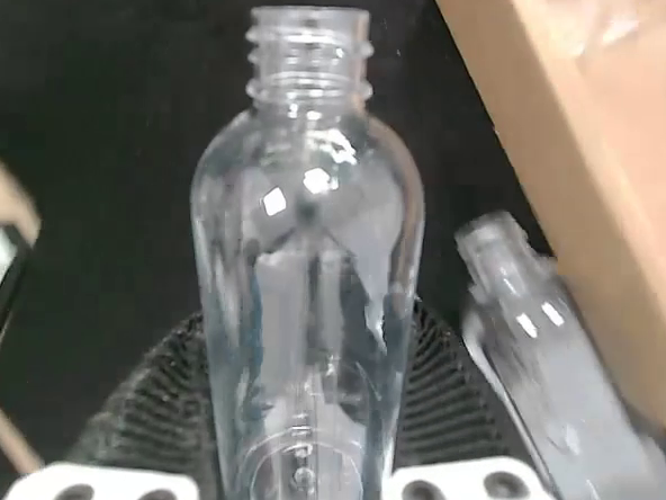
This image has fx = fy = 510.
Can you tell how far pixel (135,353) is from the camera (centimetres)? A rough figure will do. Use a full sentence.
In this image, the depth of pixel (135,353) is roughly 18 cm.
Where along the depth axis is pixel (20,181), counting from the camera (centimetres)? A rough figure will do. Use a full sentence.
Looking through the camera, pixel (20,181) is about 17 cm away.
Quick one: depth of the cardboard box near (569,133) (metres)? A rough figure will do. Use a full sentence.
The cardboard box near (569,133) appears at a camera distance of 0.12 m.
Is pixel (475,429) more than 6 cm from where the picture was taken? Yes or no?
Yes
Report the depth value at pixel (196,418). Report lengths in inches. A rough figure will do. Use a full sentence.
The z-distance from the camera to pixel (196,418) is 4 in.
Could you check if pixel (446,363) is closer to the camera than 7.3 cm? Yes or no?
No
